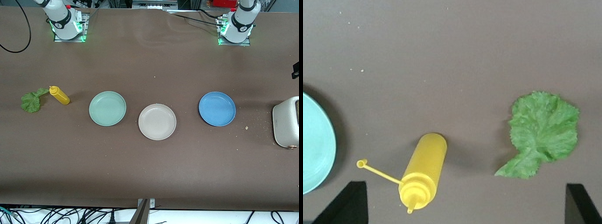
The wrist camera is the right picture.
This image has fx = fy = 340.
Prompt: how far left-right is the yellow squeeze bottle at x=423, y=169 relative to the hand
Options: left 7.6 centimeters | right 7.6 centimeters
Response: left 7.6 centimeters

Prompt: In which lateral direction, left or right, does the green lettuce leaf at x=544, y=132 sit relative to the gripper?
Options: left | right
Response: right

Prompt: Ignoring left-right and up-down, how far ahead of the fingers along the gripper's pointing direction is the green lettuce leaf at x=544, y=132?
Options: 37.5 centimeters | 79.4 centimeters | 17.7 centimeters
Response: 37.5 centimeters

